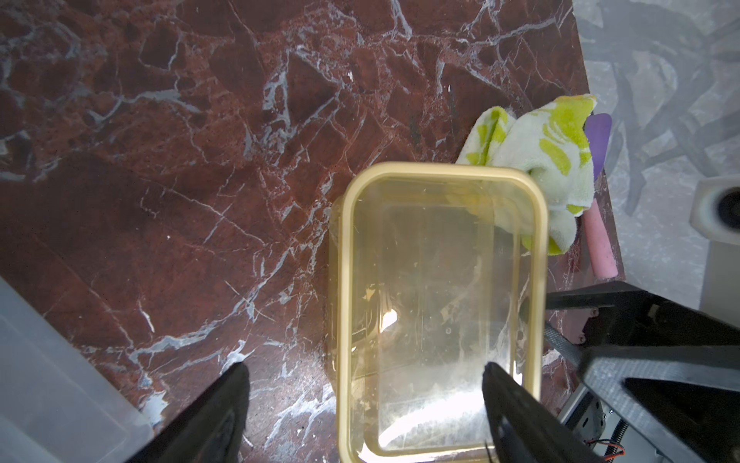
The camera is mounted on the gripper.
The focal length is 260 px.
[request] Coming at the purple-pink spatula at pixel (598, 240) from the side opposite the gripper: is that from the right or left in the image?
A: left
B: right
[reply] B
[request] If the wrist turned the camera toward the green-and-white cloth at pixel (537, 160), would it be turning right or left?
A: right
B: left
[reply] A
